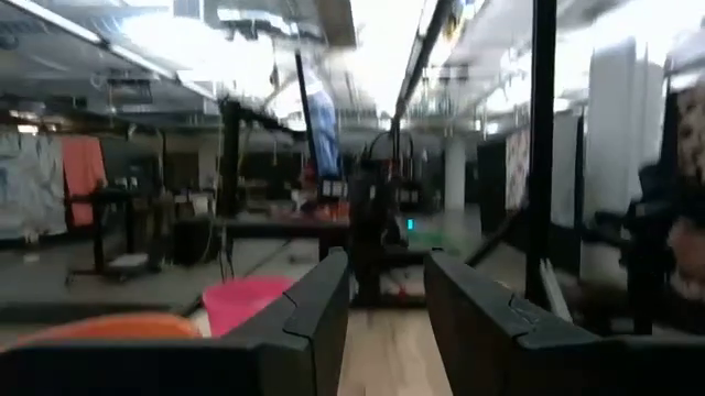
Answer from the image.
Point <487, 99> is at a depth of 4.50 m.
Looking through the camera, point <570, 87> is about 3.72 m away.
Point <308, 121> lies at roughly 1.16 m from the camera.
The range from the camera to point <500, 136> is 4.69 m.
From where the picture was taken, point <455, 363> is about 0.08 m away.
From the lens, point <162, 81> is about 4.53 m away.
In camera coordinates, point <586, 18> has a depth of 3.44 m.
